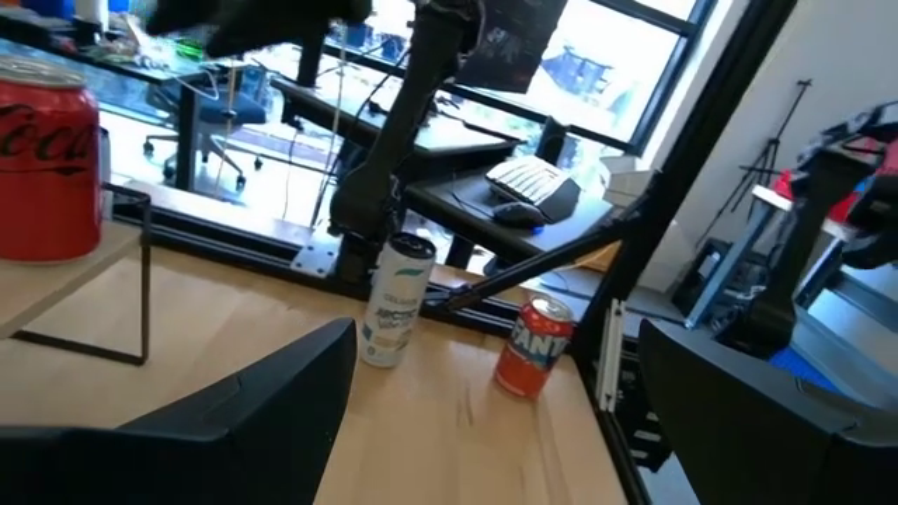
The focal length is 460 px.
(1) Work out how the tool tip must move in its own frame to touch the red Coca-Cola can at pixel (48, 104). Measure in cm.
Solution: You'd move 25 cm to the left, 5 cm up and 18 cm forward.
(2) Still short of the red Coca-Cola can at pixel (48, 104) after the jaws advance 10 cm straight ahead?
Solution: Yes
